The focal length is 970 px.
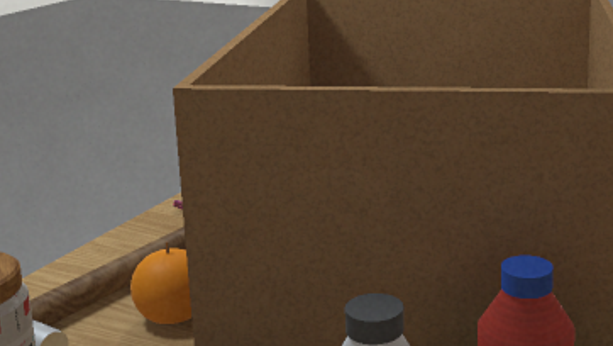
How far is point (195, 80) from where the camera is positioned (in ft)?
2.08

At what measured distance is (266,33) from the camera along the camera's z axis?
818 millimetres

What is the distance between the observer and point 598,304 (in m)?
0.61

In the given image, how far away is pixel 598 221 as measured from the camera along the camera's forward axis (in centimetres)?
59.2

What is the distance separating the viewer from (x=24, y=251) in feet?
9.37

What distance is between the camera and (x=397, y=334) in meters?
0.50

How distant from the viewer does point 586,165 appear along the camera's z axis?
1.908ft
